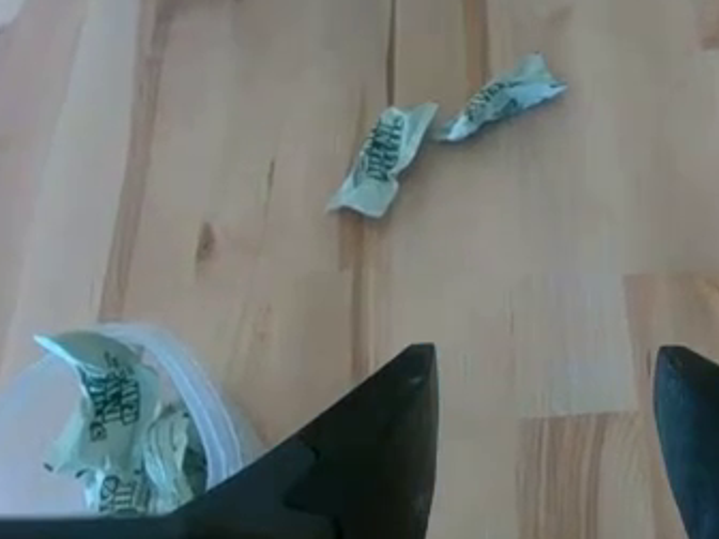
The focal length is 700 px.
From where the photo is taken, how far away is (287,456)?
0.236 ft

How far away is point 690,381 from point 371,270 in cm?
19.7

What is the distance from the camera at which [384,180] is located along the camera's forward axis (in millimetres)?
280

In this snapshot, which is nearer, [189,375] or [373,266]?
[189,375]

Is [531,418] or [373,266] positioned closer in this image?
[531,418]

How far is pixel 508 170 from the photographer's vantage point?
271 millimetres

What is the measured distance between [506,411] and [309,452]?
176 millimetres

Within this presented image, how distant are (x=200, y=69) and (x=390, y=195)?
5.34 inches

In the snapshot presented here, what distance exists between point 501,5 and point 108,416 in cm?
22.7

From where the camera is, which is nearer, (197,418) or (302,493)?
(302,493)

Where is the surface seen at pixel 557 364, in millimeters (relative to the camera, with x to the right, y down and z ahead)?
(69, 34, 236)

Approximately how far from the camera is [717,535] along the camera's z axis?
0.078m

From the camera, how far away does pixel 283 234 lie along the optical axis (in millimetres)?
299

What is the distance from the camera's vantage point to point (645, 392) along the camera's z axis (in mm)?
221

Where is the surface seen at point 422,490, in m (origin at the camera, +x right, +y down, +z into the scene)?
(0.009, 0.029, 0.092)

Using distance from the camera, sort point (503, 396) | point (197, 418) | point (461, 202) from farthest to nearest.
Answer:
1. point (461, 202)
2. point (503, 396)
3. point (197, 418)

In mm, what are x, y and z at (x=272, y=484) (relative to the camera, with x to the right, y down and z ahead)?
(-8, 20, 67)

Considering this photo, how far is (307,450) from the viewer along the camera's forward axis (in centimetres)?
7.3

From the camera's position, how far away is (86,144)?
360 millimetres

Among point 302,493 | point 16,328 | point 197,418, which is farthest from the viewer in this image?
point 16,328

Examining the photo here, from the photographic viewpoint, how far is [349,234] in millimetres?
287

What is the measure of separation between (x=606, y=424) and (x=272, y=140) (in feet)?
0.623

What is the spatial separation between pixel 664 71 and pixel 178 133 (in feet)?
0.723
